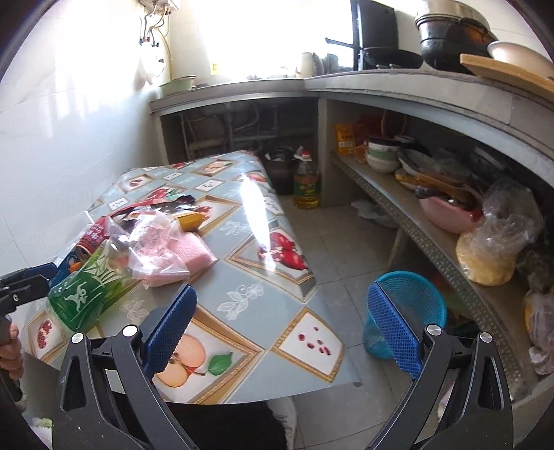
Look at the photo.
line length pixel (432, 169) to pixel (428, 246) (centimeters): 37
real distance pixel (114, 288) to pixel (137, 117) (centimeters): 100
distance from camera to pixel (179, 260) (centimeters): 25
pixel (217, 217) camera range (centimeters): 39
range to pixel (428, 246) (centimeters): 49
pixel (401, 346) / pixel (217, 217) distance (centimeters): 37
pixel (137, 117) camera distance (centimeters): 80
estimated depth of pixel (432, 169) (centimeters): 65
